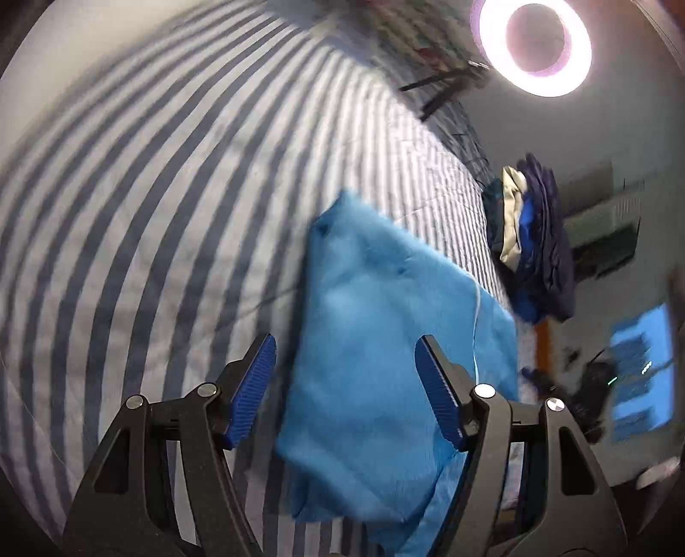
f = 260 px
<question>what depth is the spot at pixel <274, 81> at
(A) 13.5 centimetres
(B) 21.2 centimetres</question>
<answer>B</answer>
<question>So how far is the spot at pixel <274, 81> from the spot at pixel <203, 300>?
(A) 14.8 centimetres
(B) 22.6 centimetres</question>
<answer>B</answer>
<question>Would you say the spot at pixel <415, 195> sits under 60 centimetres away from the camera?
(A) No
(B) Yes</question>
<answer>B</answer>
